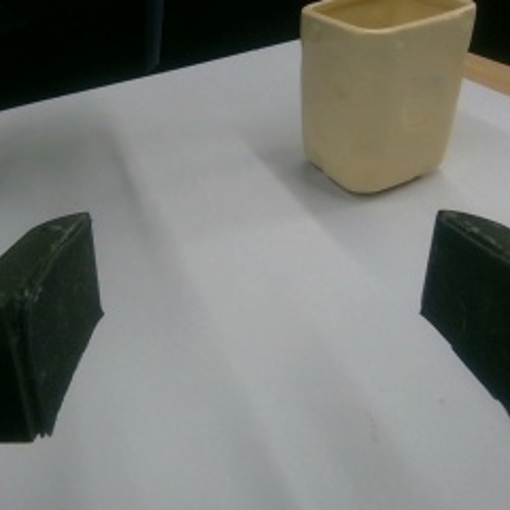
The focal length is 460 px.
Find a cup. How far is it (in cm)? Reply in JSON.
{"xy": [383, 47], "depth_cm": 24.9}
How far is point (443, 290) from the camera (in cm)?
9.5
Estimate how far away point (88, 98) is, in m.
0.516
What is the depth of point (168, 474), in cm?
19.1
